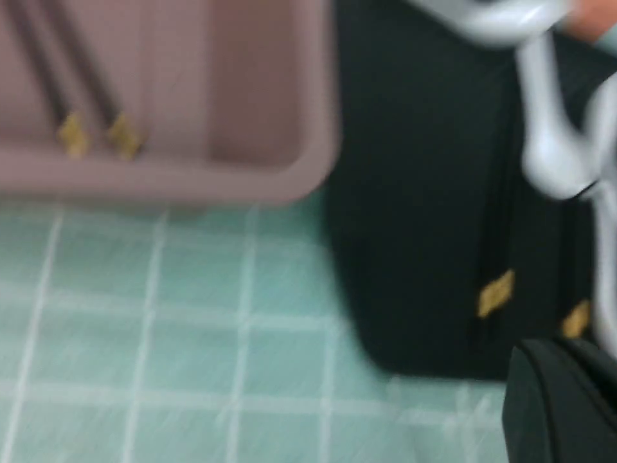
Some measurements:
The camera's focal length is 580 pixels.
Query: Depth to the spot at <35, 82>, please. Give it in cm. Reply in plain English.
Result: From the lens, the spot at <35, 82> is about 29.9 cm away.
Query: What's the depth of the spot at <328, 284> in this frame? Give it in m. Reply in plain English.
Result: The distance between the lens and the spot at <328, 284> is 0.331 m.
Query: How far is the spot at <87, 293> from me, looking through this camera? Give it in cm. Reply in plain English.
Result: The z-distance from the camera to the spot at <87, 293> is 27.5 cm.
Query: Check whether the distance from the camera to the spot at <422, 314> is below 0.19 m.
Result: no
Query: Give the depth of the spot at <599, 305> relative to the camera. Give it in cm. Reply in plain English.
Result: The camera sees the spot at <599, 305> at a depth of 41.3 cm.
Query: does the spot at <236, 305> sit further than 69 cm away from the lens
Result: no
